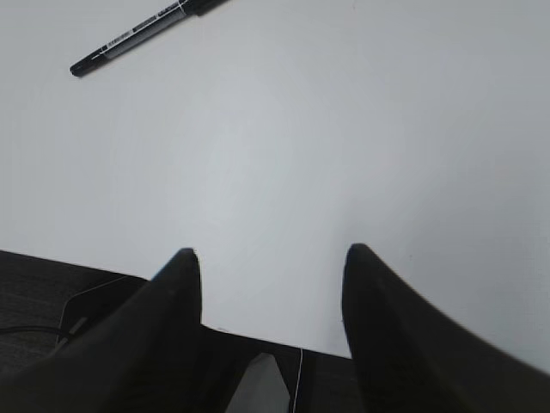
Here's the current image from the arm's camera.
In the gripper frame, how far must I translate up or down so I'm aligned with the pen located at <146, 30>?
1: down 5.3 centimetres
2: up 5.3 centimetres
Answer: 2
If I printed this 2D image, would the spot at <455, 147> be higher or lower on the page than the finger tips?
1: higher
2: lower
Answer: 1
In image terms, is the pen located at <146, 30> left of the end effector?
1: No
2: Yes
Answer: 2
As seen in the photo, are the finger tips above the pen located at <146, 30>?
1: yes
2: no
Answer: 2
